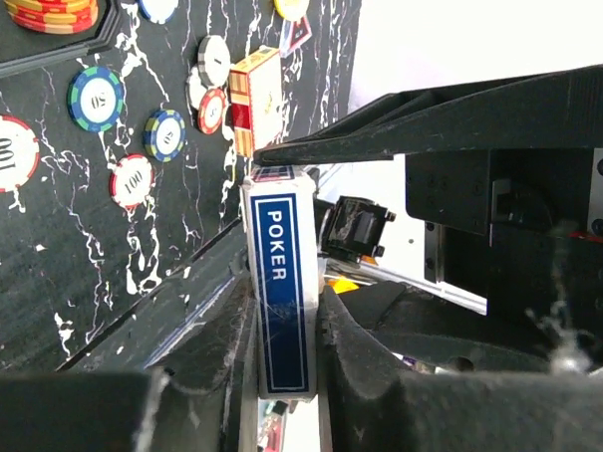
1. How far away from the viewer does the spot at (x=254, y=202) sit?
11.3 cm
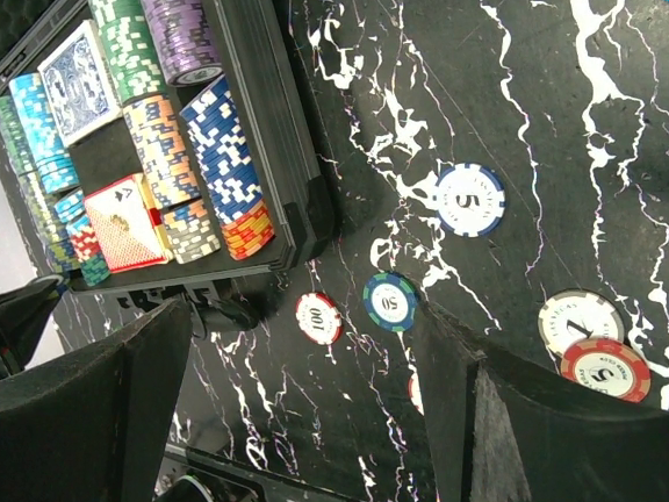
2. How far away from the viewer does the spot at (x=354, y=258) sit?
33.2 cm
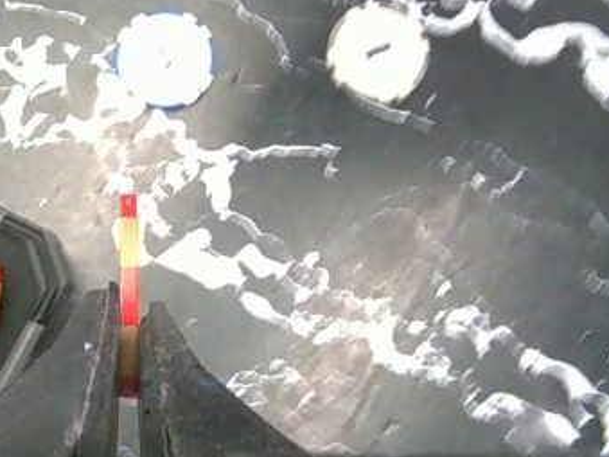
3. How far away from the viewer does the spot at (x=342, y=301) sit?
30.0 cm
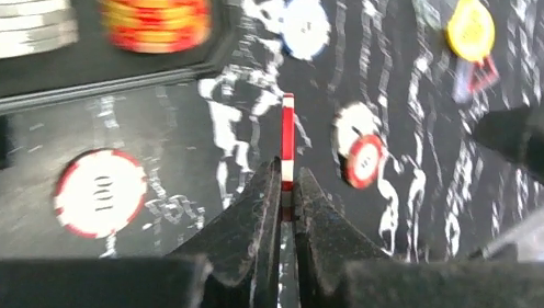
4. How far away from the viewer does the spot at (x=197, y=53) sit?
18.4 cm
